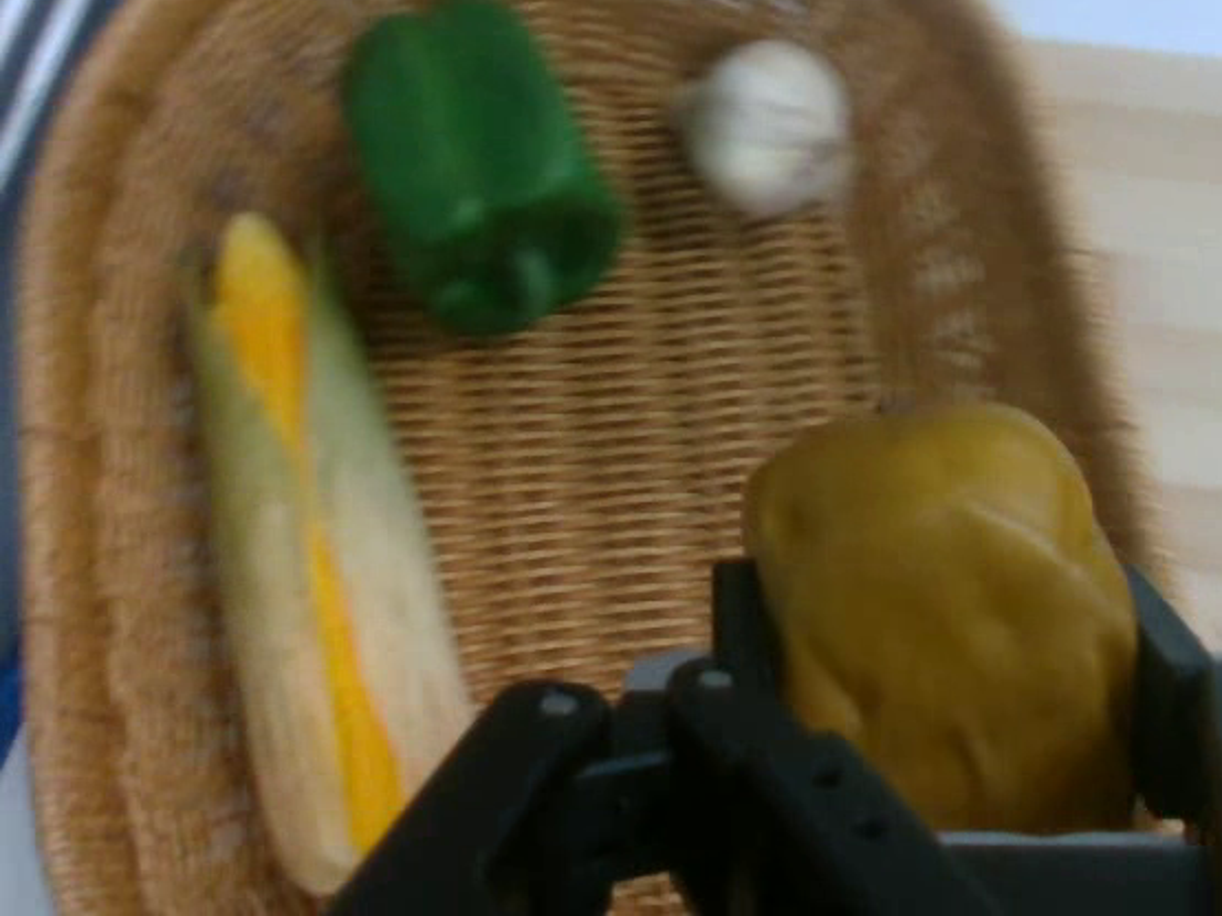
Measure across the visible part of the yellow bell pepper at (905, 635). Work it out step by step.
Real size: about 4.0 cm
Edges: (785, 653), (1130, 602)
Size in pixels = sqrt((1130 - 785)^2 + (653 - 602)^2) = 349 px
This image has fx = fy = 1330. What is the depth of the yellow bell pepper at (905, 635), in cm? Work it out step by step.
Depth = focal length * real size / size in pixels = 1330 * 4.0 / 349 = 15.2 cm
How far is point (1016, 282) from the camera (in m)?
0.354
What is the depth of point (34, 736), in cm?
30.6
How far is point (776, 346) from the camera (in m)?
0.395
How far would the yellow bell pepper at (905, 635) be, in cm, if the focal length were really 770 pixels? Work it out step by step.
Depth = focal length * real size / size in pixels = 770 * 4.0 / 349 = 8.8 cm
